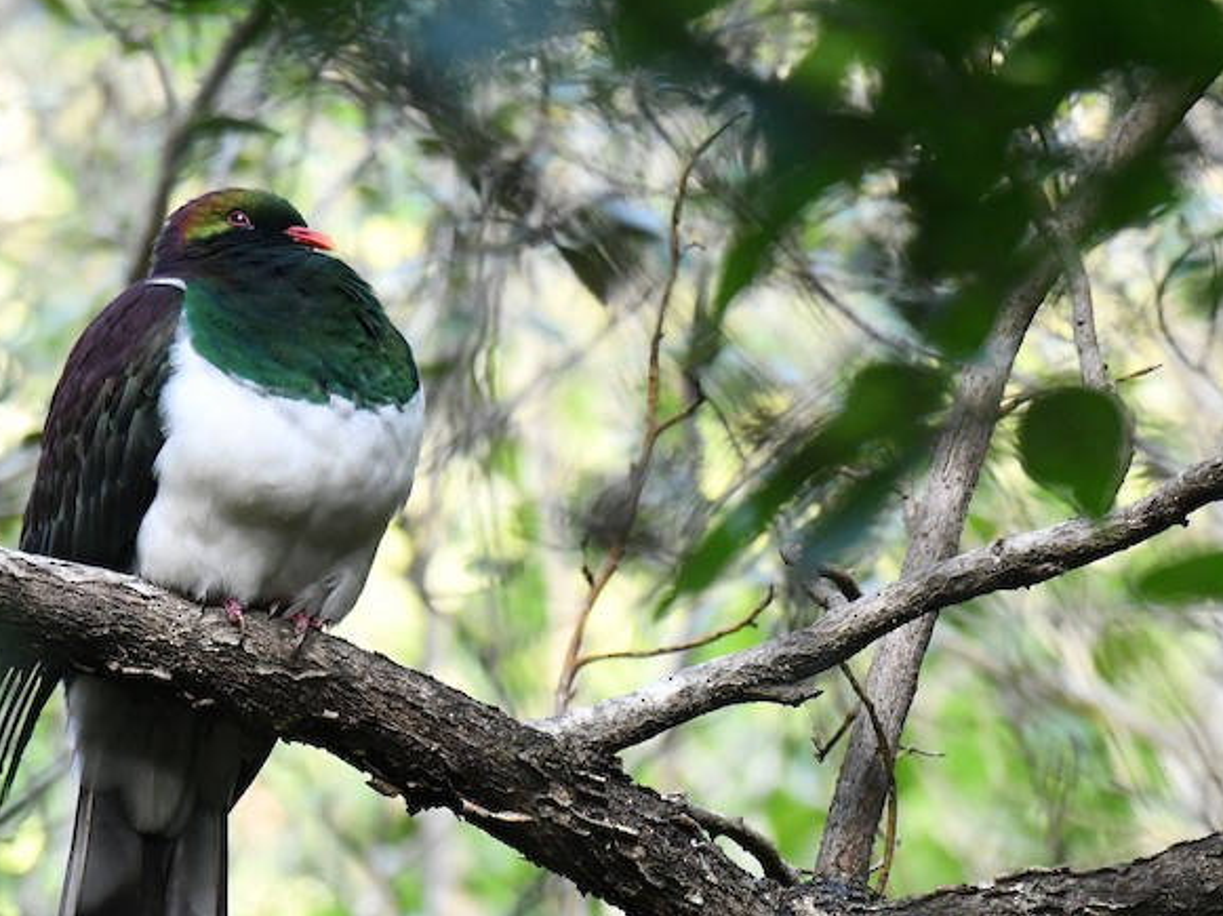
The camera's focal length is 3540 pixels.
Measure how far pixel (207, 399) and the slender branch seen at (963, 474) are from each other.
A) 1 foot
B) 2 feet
B
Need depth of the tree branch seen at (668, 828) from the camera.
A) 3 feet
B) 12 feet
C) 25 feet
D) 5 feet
D
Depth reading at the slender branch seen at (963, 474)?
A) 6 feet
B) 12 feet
A
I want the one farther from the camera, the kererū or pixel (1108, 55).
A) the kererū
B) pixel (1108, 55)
A
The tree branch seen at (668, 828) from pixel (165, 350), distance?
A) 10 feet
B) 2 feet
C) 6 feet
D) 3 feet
B
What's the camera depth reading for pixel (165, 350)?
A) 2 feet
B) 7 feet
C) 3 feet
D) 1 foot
B
